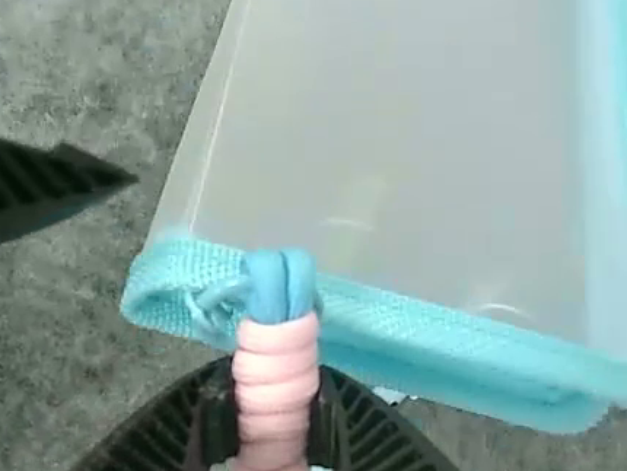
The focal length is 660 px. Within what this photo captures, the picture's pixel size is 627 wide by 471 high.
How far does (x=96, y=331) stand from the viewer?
24.2 centimetres

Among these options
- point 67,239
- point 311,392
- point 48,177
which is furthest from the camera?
point 67,239

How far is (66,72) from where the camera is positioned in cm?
24.7

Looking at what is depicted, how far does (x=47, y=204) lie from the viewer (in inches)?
3.70

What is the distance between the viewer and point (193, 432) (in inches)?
4.11

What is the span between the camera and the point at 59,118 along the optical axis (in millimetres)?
245

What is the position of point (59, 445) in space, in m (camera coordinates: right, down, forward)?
(-0.094, 0.077, 0.239)

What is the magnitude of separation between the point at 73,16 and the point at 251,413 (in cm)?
18.9

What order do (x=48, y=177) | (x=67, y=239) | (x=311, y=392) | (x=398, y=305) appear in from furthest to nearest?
1. (x=67, y=239)
2. (x=398, y=305)
3. (x=311, y=392)
4. (x=48, y=177)

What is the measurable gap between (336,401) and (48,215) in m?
0.06

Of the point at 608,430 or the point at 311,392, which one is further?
the point at 608,430

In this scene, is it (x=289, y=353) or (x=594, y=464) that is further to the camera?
(x=594, y=464)

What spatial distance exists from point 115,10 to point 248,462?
19.0 cm

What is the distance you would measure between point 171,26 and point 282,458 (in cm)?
18.3

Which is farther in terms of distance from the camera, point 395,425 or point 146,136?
point 146,136

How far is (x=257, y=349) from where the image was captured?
11.4 cm

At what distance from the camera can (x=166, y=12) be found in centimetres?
25.0

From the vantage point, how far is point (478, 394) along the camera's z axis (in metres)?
0.15

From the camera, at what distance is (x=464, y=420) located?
0.25m

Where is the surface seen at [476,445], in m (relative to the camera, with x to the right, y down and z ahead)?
(0.063, 0.081, 0.250)

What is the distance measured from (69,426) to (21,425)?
0.02 m

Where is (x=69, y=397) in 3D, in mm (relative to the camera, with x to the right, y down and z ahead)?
(-90, 60, 240)
